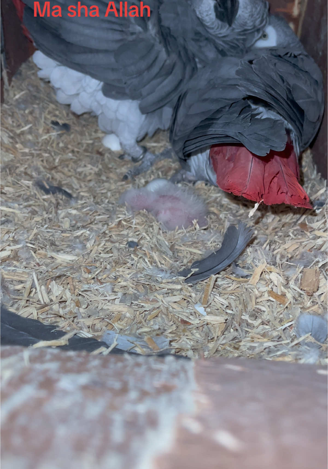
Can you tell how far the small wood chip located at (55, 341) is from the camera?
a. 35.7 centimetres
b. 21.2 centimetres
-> a
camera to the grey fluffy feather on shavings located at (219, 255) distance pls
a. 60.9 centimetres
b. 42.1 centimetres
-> b
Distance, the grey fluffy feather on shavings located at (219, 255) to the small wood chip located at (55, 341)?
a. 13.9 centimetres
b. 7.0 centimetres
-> a
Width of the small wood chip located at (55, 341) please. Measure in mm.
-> 5 millimetres
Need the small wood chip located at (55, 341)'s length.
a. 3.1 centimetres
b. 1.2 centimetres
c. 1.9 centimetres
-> a
